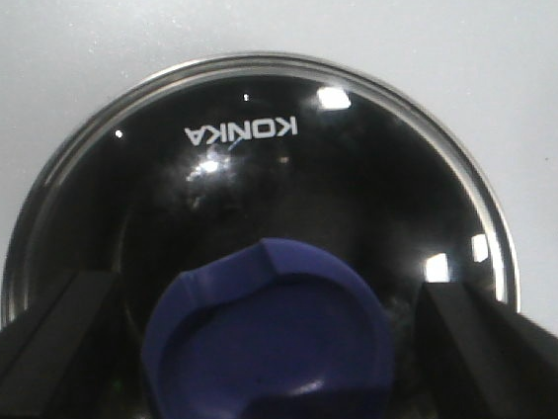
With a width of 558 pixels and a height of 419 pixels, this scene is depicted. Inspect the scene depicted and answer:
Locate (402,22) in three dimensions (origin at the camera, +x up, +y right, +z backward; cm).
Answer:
(9.5, 6.3, -24.6)

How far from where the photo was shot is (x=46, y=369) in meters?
0.078

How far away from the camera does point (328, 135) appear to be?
0.154 metres

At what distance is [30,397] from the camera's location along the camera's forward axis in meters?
0.072

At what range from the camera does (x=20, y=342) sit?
8.2 centimetres

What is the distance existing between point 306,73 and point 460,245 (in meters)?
0.074

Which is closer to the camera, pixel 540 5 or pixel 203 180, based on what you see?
pixel 203 180

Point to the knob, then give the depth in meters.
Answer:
[269,354], 0.111 meters

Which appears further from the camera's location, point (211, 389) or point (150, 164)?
point (150, 164)

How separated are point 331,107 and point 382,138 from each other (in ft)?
0.063

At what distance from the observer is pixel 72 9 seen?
23.9cm

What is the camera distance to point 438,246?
155 millimetres

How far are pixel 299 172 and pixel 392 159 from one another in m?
0.030

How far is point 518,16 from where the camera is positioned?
0.817ft

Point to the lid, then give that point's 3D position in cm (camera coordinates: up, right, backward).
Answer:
(260,181), at (0.9, -0.6, -15.3)

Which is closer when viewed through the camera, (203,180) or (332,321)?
(332,321)

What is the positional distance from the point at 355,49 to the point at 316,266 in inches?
6.64

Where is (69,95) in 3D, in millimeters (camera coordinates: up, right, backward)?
(58, -106, -242)

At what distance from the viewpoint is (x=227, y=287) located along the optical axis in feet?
0.355
